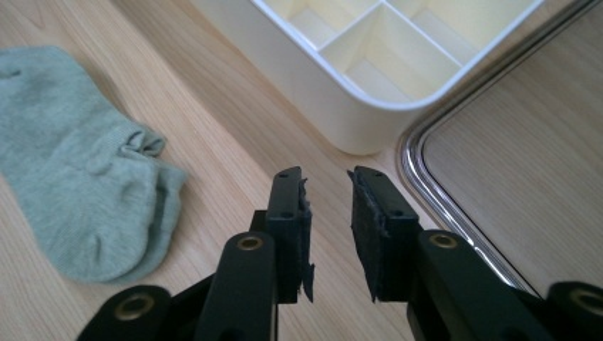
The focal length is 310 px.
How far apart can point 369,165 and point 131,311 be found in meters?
0.157

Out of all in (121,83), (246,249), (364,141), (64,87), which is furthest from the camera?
(121,83)

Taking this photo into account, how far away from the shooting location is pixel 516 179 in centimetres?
18.7

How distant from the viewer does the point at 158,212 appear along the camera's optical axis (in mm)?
175

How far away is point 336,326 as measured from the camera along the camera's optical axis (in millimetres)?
167

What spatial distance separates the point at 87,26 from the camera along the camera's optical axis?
0.714 ft

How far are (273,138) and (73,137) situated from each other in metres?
0.115

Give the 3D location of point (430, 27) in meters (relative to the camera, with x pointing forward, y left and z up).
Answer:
(0.216, -0.091, 0.101)

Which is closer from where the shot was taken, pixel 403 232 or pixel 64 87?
pixel 403 232

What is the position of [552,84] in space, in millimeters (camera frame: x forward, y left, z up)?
(205, -168, 57)

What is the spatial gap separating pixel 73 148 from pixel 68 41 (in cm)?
9.2

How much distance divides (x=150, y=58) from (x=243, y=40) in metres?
0.077

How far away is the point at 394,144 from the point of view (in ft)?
0.638

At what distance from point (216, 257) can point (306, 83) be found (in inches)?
4.26

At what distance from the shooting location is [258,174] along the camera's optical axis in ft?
0.621

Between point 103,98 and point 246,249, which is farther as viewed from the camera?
point 103,98

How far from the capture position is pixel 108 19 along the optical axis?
21.9 centimetres

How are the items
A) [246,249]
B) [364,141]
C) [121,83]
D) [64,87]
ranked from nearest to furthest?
[246,249]
[364,141]
[64,87]
[121,83]

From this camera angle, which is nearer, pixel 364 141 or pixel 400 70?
pixel 364 141

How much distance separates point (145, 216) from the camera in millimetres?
165

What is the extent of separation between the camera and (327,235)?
180 mm

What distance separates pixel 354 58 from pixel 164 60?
0.421 feet

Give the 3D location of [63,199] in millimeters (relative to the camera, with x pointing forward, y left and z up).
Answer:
(175, 136, -17)
